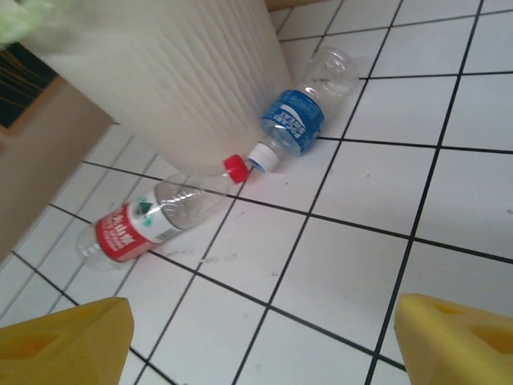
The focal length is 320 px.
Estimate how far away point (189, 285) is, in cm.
34.7
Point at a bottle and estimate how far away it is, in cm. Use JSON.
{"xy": [182, 200], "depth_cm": 37.1}
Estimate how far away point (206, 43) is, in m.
0.288
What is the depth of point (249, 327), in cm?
29.1
